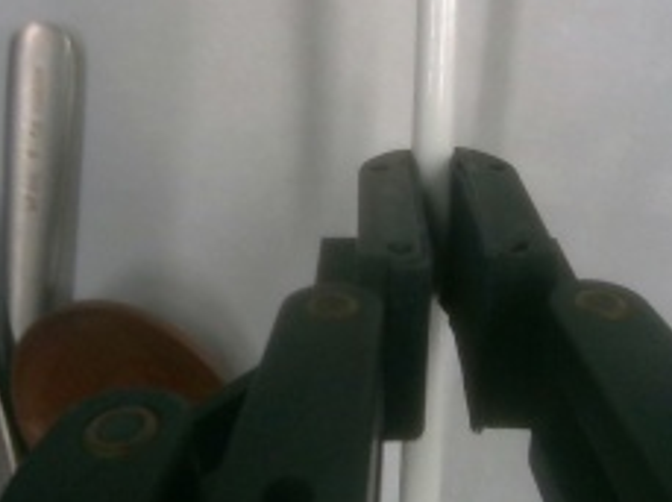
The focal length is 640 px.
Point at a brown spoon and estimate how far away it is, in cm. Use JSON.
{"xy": [98, 347], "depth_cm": 12.2}
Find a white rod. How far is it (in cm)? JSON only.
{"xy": [432, 80], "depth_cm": 9.5}
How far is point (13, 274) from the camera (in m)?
0.134
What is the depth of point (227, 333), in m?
0.147
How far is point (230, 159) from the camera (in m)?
0.141
